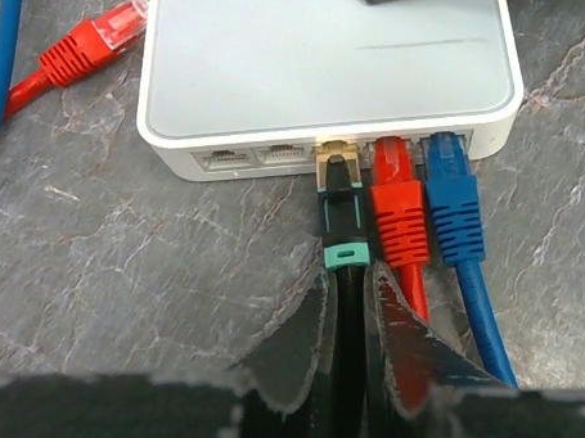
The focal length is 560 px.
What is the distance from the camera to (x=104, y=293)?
0.543 ft

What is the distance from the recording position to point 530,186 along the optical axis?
153 mm

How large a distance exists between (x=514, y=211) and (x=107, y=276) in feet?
0.39

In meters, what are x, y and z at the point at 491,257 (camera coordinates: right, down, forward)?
(0.055, 0.011, 0.148)

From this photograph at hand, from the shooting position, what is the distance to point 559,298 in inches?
5.57

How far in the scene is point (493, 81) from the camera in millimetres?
141

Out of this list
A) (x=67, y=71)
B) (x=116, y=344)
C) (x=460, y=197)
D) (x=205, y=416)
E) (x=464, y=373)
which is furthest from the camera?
(x=67, y=71)

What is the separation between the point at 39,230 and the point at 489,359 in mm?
134

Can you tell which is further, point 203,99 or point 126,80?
point 126,80

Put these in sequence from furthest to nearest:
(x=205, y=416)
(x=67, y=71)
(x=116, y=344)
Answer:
(x=67, y=71) > (x=116, y=344) > (x=205, y=416)

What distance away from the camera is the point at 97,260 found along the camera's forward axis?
0.556ft

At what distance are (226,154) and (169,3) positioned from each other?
0.162 feet

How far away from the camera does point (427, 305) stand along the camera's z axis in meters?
0.15

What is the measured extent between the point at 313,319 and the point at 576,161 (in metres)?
0.10

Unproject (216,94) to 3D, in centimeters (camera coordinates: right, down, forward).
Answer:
(-2.0, -3.4, 15.3)

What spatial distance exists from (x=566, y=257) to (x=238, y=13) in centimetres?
11.5

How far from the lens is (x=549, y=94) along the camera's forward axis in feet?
0.53

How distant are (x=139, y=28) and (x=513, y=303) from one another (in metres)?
0.14

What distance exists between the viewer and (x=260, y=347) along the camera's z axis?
9.2 centimetres

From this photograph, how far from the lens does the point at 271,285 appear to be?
15.7 cm

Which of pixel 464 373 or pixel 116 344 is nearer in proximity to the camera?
pixel 464 373

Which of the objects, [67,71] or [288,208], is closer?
[288,208]

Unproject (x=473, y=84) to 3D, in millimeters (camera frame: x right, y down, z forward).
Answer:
(48, -36, 142)
